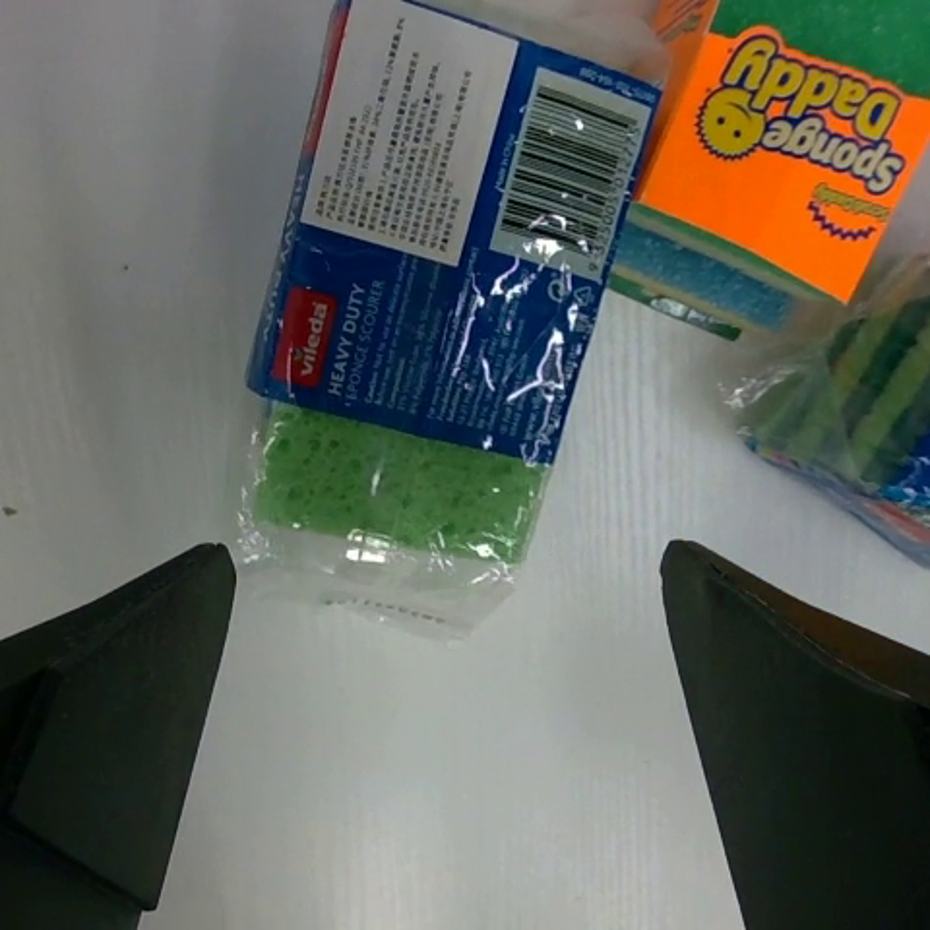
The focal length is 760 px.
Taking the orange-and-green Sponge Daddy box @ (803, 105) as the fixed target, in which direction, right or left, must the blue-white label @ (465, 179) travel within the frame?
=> right
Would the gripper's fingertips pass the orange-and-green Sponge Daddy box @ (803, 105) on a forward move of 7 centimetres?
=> no
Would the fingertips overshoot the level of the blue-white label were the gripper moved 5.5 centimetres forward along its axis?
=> no
